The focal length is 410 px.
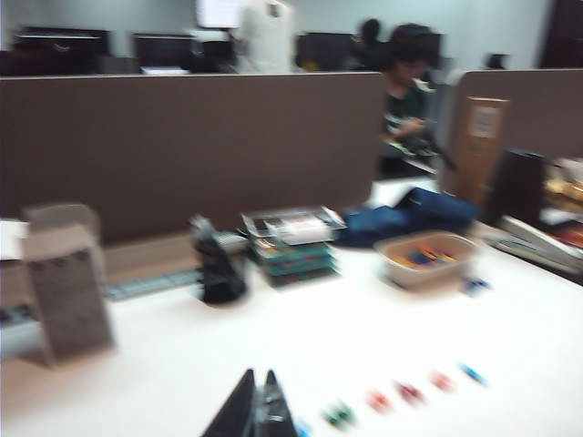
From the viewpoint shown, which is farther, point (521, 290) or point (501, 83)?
point (501, 83)

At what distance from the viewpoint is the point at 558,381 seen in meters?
0.509

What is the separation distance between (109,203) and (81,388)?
34.2 cm

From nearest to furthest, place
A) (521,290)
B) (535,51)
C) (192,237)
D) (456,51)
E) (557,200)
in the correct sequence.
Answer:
(521,290), (192,237), (557,200), (535,51), (456,51)

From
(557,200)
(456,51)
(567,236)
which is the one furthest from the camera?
(456,51)

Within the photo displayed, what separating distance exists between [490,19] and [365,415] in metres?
4.911

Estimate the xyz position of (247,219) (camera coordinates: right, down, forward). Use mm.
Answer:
(-99, 1, 785)

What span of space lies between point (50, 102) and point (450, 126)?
843 mm

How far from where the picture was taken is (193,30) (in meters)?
3.817

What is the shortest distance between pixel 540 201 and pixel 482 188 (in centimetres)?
13.5

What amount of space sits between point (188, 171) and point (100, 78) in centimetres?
20.8

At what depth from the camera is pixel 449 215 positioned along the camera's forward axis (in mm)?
837

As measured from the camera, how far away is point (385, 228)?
0.847 meters

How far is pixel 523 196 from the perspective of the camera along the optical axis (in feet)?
3.073

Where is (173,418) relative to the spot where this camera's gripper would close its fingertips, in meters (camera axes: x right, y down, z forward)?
(-0.129, 0.182, 0.364)

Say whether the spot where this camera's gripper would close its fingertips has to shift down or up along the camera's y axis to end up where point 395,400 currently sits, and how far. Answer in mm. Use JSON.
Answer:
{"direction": "down", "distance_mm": 172}

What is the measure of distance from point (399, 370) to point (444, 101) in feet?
2.373

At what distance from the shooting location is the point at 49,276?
487 millimetres

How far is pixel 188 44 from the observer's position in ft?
9.665

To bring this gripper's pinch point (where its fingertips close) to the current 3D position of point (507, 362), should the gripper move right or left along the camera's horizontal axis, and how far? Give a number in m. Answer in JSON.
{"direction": "right", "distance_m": 0.280}

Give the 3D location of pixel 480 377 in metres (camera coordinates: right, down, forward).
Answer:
(0.225, 0.196, 0.517)

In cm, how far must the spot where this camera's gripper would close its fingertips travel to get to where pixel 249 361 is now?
47.2

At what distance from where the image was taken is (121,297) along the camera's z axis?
0.677 meters

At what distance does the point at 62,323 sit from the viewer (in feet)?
1.696

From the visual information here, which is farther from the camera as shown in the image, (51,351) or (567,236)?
(567,236)

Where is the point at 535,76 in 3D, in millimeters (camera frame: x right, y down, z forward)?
(621, -378, 1094)
